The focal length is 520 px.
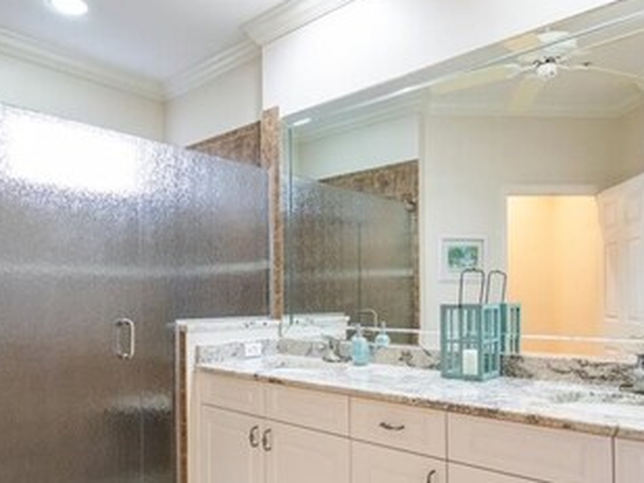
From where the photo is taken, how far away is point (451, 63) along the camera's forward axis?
228 cm

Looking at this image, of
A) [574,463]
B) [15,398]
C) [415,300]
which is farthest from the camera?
[415,300]

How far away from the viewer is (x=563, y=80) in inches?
78.4

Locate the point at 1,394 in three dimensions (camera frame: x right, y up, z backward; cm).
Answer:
(-120, -58, -191)

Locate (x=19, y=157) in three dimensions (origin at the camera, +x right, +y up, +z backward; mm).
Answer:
(-1156, 310, -2053)

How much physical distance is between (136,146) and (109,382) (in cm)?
107

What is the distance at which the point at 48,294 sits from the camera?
2074 millimetres

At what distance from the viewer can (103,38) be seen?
127 inches

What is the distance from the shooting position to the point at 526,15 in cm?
207

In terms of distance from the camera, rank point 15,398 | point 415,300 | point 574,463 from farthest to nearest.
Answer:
point 415,300 > point 15,398 > point 574,463

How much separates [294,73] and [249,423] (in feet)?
5.98

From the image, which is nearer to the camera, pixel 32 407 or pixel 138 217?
pixel 32 407

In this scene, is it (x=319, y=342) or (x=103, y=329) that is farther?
(x=319, y=342)

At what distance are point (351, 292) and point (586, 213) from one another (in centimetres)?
112

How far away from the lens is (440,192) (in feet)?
7.44

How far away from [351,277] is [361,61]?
103cm

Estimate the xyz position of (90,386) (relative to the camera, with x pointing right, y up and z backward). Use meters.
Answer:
(-0.99, -0.63, -2.18)

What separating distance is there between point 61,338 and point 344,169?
1.51 meters

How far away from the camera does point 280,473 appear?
1.97 m

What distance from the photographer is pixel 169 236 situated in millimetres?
2526

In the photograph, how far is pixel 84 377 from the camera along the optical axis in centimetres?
216

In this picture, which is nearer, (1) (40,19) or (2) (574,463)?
(2) (574,463)

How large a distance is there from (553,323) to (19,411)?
206 cm
